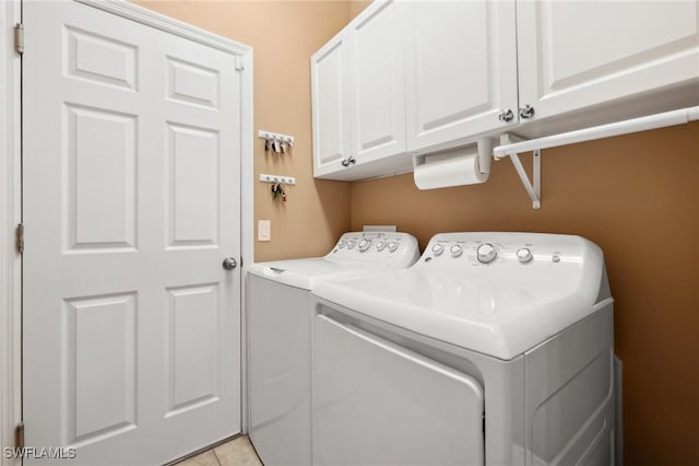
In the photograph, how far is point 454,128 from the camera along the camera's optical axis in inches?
48.2

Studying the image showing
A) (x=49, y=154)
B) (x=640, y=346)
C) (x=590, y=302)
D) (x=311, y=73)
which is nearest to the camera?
(x=590, y=302)

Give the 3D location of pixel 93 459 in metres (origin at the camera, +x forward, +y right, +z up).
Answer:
(1.37, -1.12, -0.99)

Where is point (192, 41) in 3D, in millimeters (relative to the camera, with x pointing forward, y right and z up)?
(1623, -815, 997)

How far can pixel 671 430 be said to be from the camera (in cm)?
102

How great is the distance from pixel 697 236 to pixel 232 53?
7.05ft

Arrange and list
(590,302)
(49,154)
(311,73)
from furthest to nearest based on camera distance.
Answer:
(311,73) → (49,154) → (590,302)

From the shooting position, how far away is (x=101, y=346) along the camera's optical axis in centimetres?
139

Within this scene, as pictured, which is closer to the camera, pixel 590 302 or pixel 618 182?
pixel 590 302

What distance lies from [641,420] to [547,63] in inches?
48.7

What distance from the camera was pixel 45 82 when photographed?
127cm

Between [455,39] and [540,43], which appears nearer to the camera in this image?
[540,43]

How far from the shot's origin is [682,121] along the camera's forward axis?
733mm

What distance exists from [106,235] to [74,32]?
875 mm

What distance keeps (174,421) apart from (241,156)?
141 centimetres

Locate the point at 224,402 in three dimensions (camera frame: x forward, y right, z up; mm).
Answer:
(1702, -682, -920)

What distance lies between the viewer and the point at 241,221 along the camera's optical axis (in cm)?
177

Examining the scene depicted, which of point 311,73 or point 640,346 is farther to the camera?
point 311,73

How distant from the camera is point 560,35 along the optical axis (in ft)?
3.09

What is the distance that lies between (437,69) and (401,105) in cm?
22

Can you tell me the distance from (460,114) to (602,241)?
2.30 ft

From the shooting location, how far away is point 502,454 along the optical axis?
0.57 metres

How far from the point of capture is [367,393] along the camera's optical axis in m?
0.84
